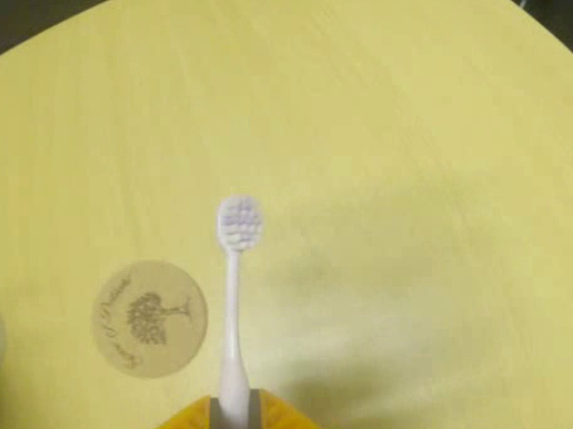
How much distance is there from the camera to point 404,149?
1.025ft

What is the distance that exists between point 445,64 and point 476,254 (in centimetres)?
20.4

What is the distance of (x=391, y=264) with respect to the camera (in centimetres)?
27.4

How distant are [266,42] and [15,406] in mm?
460

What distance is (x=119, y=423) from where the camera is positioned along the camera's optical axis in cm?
24.4

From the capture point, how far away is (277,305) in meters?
0.272

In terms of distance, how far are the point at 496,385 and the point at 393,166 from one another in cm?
19.1

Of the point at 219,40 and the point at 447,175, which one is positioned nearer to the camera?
the point at 447,175

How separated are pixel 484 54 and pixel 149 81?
1.111 feet

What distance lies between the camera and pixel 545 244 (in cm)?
26.0

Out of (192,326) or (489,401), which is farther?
(192,326)

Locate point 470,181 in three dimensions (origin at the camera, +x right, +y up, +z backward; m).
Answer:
(0.139, 0.031, -0.291)

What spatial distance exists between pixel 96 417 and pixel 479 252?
30.8cm

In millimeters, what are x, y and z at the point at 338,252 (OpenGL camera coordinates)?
(36, -28, -284)

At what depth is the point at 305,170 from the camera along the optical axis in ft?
1.045

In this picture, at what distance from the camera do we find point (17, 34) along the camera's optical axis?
490mm

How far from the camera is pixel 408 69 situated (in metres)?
0.349

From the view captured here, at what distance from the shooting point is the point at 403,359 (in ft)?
0.800

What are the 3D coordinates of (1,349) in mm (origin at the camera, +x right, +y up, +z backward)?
(-244, -127, -278)

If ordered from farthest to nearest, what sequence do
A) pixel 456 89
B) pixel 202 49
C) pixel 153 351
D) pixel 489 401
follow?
pixel 202 49 → pixel 456 89 → pixel 153 351 → pixel 489 401

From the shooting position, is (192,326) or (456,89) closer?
(192,326)

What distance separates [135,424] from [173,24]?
1.570 feet

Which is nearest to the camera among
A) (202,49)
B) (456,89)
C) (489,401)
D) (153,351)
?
(489,401)
